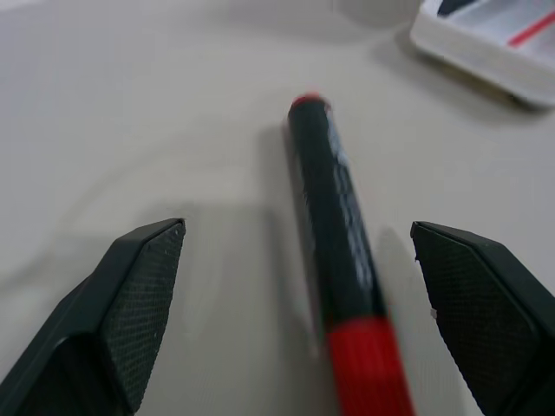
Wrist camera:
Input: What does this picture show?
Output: A close-up from a gripper camera shows a dark stick-like object with red ends, perhaps a marker, lying on a pale surface between two black gripper fingers, with part of a white object behind it.
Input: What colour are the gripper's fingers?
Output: Black
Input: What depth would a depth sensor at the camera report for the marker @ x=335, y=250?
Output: 10 centimetres
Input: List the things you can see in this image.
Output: Marker-like stick, two gripper fingers, part of a white object, pale surface
